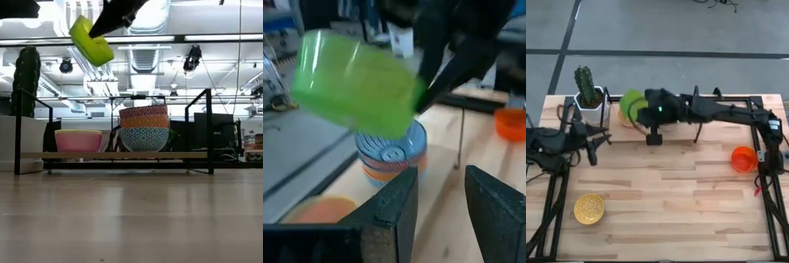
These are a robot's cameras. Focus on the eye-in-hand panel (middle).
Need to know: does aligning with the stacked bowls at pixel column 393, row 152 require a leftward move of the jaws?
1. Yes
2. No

1.

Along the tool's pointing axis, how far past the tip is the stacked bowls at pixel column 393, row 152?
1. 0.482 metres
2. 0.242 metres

2.

